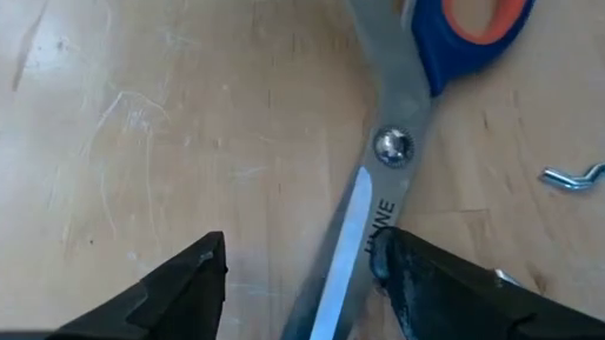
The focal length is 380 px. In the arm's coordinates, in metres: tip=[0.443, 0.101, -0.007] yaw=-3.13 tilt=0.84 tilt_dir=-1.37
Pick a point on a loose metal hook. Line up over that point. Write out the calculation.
Loose metal hook: pixel (586, 178)
Where the gripper would land: (303, 250)
Error right in the image ~ 0.073 m
Error up in the image ~ 0.012 m
Image right, in the arm's axes = (cos(yaw), sin(yaw)) = (cos(-3.13), sin(-3.13)) = (-1.000, -0.012)
Image up, in the arm's axes = (-sin(yaw), cos(yaw)) = (0.012, -1.000)
Move = error right * image right + error up * image up = 0.073 * (-1.000, -0.012) + 0.012 * (0.012, -1.000) = (-0.073, -0.013) m
Target = tip + move = (0.443, 0.101) + (-0.073, -0.013) = (0.370, 0.088) m
Distance to move = sqrt((-0.073)**2 + (-0.013)**2) = 0.074 m
Lined up before moving (within 0.02 m)? 0.074 >= 0.02, so no
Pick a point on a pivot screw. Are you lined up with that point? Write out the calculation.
Pivot screw: pixel (393, 147)
Where the gripper would land: (303, 250)
Error right in the image ~ 0.026 m
Error up in the image ~ 0.022 m
Image right, in the arm's axes = (cos(yaw), sin(yaw)) = (cos(-3.13), sin(-3.13)) = (-1.000, -0.012)
Image up, in the arm's axes = (-sin(yaw), cos(yaw)) = (0.012, -1.000)
Move = error right * image right + error up * image up = 0.026 * (-1.000, -0.012) + 0.022 * (0.012, -1.000) = (-0.026, -0.022) m
Target = tip + move = (0.443, 0.101) + (-0.026, -0.022) = (0.417, 0.079) m
Distance to move = sqrt((-0.026)**2 + (-0.022)**2) = 0.034 m
Lined up (within 0.02 m)? 0.034 >= 0.02, so no
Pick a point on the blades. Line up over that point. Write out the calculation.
Blades: pixel (356, 247)
Where the gripper would land: (303, 250)
Error right in the image ~ 0.014 m
Error up in the image ~ -0.002 m
Image right, in the arm's axes = (cos(yaw), sin(yaw)) = (cos(-3.13), sin(-3.13)) = (-1.000, -0.012)
Image up, in the arm's axes = (-sin(yaw), cos(yaw)) = (0.012, -1.000)
Move = error right * image right + error up * image up = 0.014 * (-1.000, -0.012) + (-0.002) * (0.012, -1.000) = (-0.014, 0.002) m
Target = tip + move = (0.443, 0.101) + (-0.014, 0.002) = (0.429, 0.103) m
Distance to move = sqrt((-0.014)**2 + 0.002**2) = 0.014 m
Lined up before moving (within 0.02 m)? 0.014 < 0.02, so yes
